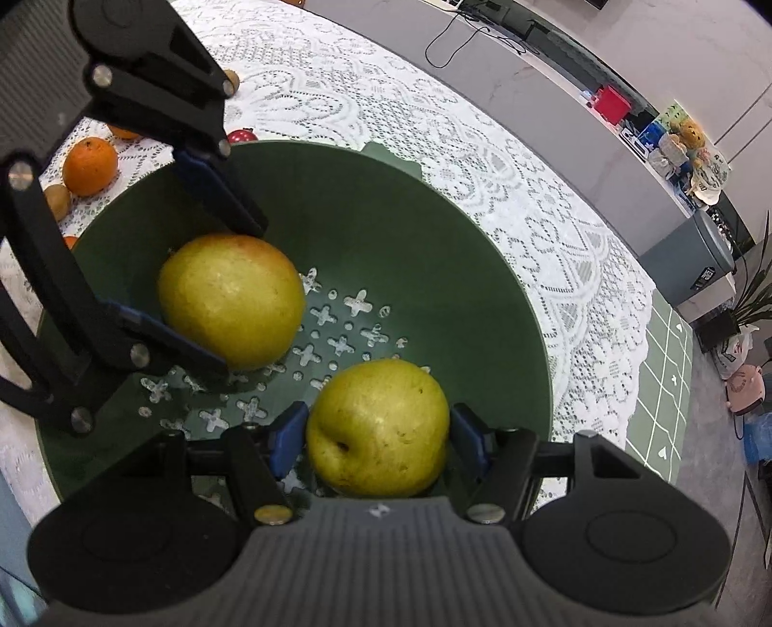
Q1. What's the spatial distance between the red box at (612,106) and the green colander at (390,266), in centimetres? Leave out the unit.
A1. 148.5

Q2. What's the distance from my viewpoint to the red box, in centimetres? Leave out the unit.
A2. 101.4

